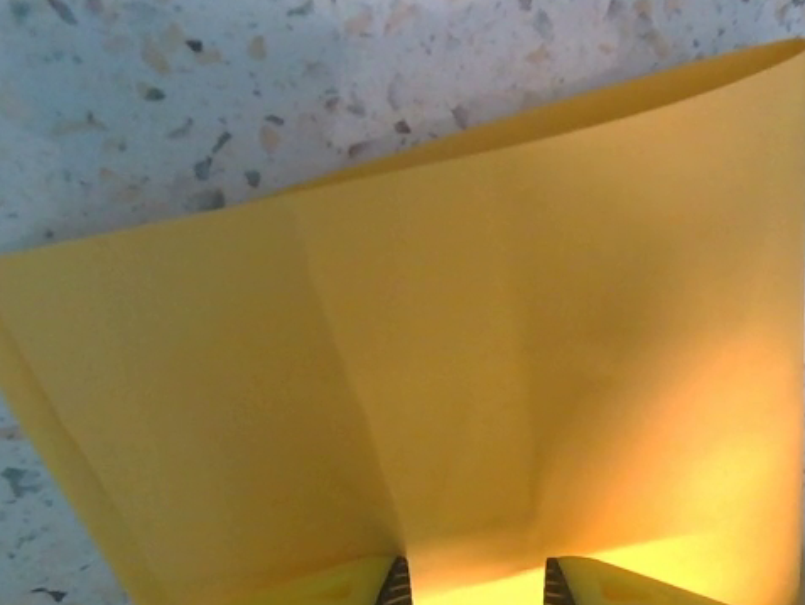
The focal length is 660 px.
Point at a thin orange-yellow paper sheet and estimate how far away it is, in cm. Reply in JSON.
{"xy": [490, 350], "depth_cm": 8.4}
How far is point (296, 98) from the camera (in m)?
0.069
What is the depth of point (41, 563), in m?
0.075
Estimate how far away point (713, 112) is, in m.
0.084
